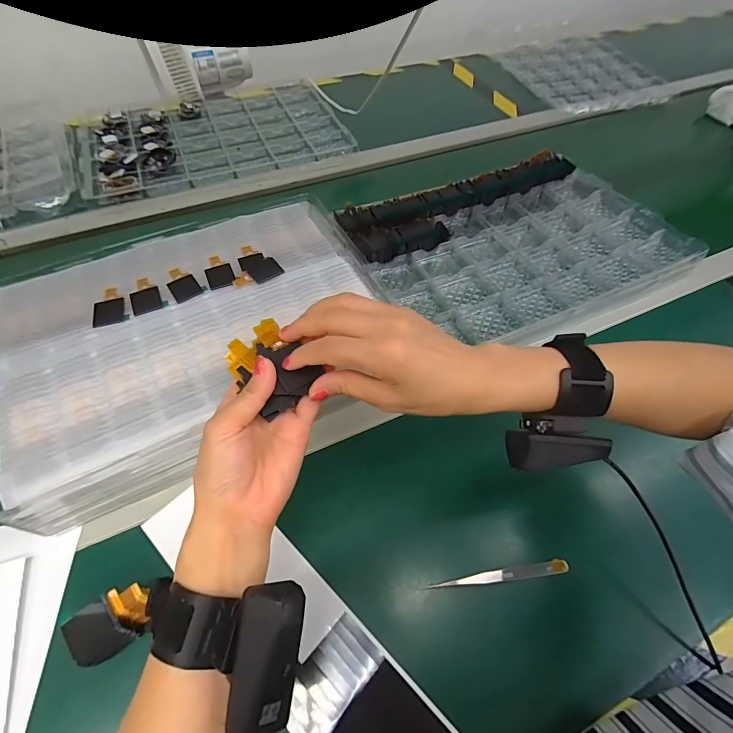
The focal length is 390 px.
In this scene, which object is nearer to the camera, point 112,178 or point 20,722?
point 20,722

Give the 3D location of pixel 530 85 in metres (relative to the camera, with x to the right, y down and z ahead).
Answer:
(0.364, -0.624, 0.866)

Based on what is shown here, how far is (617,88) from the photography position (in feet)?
2.944

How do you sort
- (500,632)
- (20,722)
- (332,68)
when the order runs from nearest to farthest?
(20,722)
(500,632)
(332,68)

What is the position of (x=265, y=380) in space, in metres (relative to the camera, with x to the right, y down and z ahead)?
(-0.068, 0.009, 0.262)

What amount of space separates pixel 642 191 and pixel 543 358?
3.602ft

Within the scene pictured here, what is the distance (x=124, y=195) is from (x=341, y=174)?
346 mm

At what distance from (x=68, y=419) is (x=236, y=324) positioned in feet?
0.519

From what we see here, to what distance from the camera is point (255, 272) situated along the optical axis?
1.366 feet

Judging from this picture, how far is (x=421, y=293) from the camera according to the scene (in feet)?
1.678

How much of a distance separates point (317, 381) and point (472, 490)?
389mm

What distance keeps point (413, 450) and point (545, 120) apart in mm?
727

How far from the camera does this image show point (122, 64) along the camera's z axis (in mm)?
1364

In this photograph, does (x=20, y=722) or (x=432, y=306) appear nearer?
(x=20, y=722)

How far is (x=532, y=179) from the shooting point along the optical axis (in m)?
0.638

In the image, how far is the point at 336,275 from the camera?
0.420 metres

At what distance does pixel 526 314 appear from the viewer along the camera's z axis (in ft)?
1.616

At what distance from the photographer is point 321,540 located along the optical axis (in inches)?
24.63

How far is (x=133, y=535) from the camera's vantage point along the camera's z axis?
349 mm

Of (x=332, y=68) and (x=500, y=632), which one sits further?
(x=332, y=68)

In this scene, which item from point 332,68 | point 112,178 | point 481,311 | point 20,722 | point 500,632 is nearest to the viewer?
point 20,722

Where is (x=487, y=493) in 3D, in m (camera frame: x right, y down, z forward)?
(0.170, 0.178, 0.546)

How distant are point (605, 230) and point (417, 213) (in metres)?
0.285
